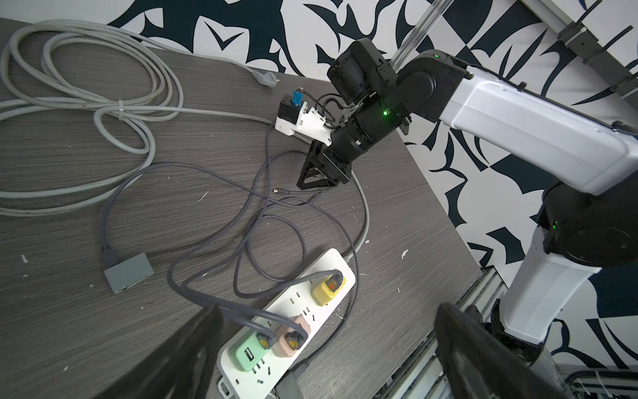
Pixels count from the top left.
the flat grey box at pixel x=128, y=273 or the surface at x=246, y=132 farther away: the surface at x=246, y=132
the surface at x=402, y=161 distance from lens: 75.0 cm
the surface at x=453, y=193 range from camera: 77.8 cm
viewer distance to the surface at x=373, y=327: 41.2 cm
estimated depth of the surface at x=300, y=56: 66.0 cm
